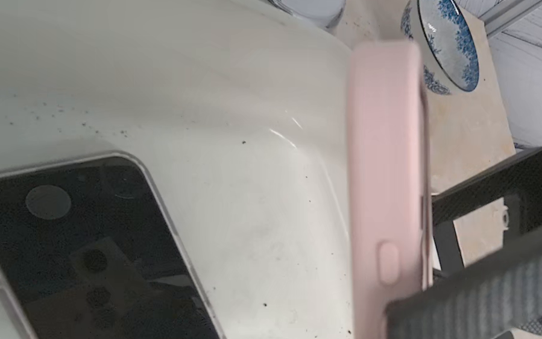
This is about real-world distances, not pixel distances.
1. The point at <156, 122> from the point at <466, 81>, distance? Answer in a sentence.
Measured point to point, the point at <156, 122> and the point at <466, 81> are 0.36 meters apart.
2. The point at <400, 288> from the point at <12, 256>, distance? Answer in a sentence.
Measured point to point, the point at <400, 288> and the point at <12, 256> are 0.19 meters apart.
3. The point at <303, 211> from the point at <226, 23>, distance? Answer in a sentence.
Measured point to point, the point at <303, 211> and the point at <226, 23> are 0.13 meters apart.
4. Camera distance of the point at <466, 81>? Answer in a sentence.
The point at <466, 81> is at a depth of 0.46 meters.
